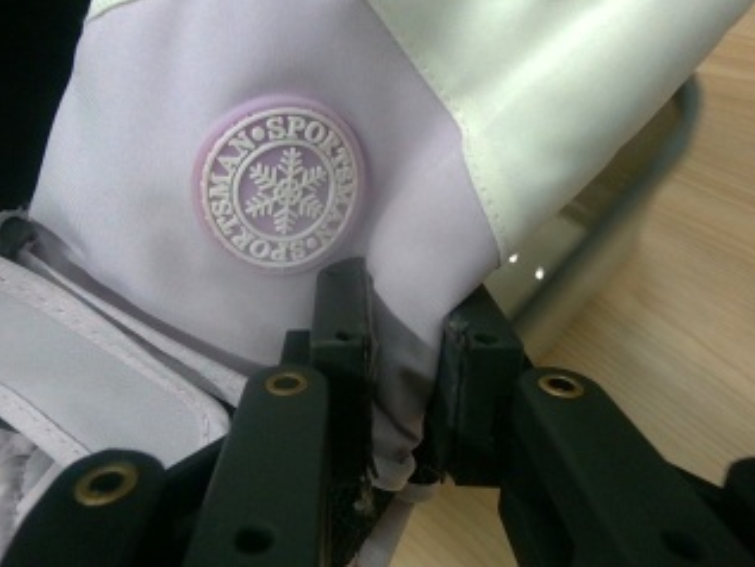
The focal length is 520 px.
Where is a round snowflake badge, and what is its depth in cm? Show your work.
Position in the image: (277, 179)
Endpoints: (227, 248), (333, 116)
Span in pixels = sqrt((333 - 227)^2 + (248 - 116)^2) = 169 px
True span ≈ 2.8 cm
Distance from the camera = focal length * true span / span in pixels = 520 * 2.8 / 169 = 8.6 cm
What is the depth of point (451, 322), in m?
0.09
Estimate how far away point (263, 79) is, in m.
0.08
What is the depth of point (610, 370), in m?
0.23
